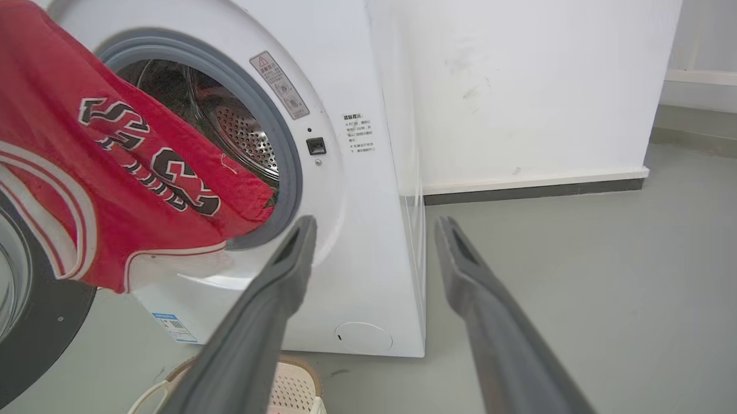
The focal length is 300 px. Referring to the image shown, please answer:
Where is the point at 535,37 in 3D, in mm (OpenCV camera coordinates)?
(439, -447, 772)

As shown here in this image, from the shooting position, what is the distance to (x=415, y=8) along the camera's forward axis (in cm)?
78.8

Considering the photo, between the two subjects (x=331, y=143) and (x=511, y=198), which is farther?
(x=511, y=198)

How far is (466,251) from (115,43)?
486 millimetres

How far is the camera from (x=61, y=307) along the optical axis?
459mm

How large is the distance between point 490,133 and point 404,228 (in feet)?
2.108

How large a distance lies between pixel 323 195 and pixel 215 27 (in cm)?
23.6

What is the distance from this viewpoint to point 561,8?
2.391ft

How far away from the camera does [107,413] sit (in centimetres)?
64.2

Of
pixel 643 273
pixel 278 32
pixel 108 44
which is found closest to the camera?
pixel 278 32

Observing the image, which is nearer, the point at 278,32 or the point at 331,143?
the point at 278,32

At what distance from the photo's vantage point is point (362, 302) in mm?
526

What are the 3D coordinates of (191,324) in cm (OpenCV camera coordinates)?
(-40.2, 26.6, 67.1)

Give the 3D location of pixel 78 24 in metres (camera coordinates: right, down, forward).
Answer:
(-0.360, -0.226, 0.351)

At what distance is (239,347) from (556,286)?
0.808 m

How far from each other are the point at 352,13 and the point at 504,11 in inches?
26.53

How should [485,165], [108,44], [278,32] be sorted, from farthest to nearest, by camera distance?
[485,165], [108,44], [278,32]

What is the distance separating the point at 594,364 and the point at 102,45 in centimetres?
92.1

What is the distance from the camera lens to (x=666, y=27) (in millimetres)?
712

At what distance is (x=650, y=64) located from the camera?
2.479 ft

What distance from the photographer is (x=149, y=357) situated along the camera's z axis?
2.466 feet

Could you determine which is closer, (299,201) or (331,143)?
(331,143)

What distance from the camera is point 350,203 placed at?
1.341 ft
